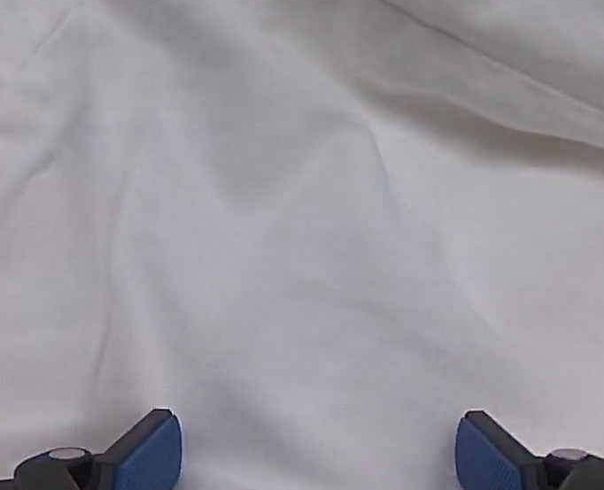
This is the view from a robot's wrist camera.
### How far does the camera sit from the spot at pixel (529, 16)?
18.4cm

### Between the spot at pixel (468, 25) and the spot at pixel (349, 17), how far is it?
3.7cm

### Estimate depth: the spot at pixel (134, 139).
17.9cm

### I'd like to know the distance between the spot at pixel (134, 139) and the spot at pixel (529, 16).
12.3cm

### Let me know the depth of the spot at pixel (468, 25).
18.9cm

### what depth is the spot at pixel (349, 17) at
19.6cm

